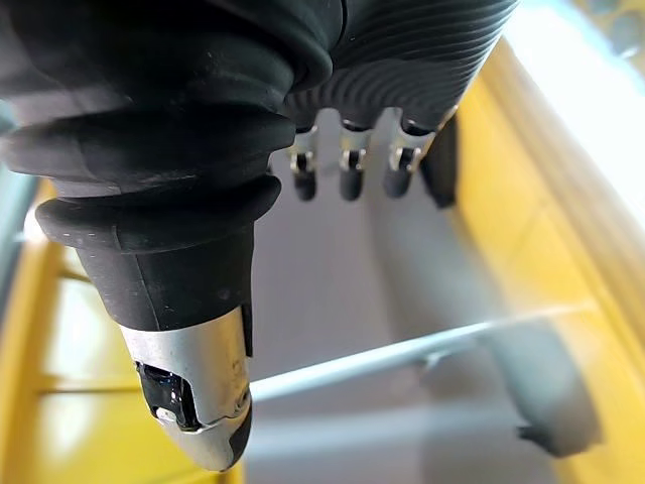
> The spot at pixel x=207, y=75 further away than the spot at pixel x=618, y=453? Reply YES or NO.
NO
> The spot at pixel x=296, y=25 further away than the spot at pixel x=585, y=348? Reply YES or NO.
NO
> Could you estimate how far the spot at pixel x=332, y=33 is from the camera?
2.7 inches
> So how far away from us is the spot at pixel x=218, y=462 in this picture?
3.2 inches
